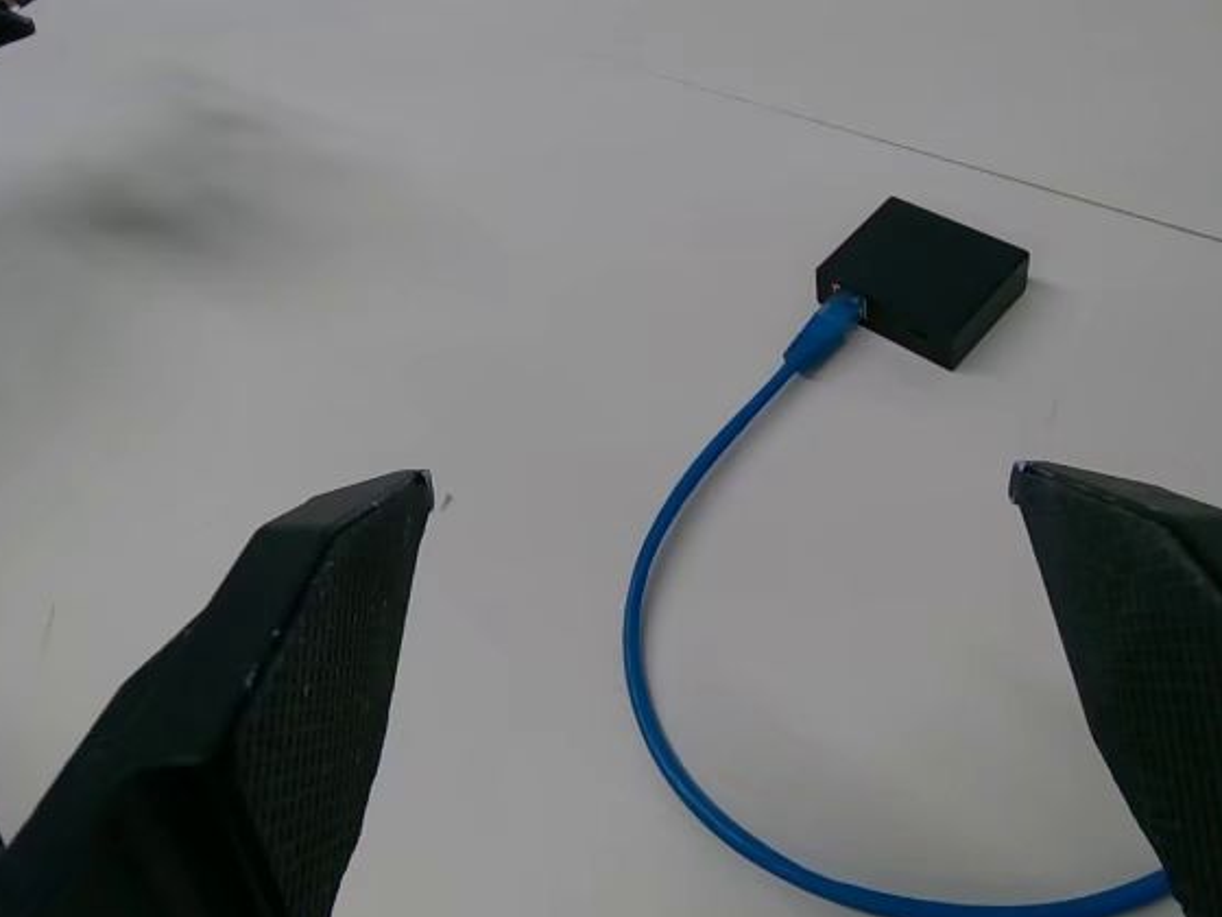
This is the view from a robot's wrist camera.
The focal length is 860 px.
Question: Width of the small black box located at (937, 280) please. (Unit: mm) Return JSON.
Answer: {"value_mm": 53}

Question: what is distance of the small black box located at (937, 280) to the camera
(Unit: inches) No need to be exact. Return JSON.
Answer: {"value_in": 11}

